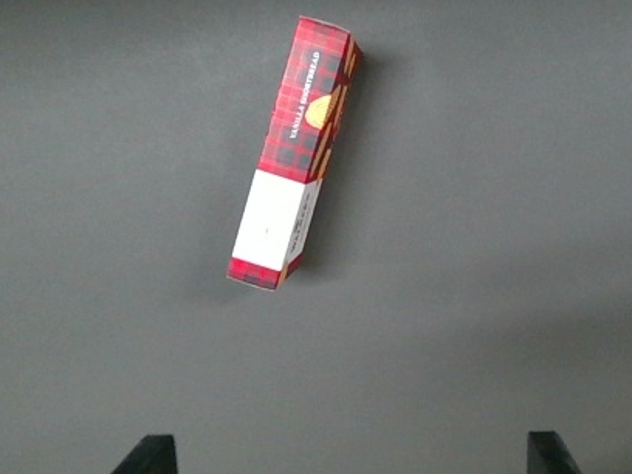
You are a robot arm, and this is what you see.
Q: Estimate depth: the spot at column 140, row 2. (in m)
A: 0.546
Q: Estimate depth: the spot at column 33, row 104. (in m)
A: 0.573
Q: Estimate depth: the spot at column 293, row 157. (in m)
A: 0.463
Q: Estimate depth: the spot at column 44, row 107. (in m)
A: 0.572
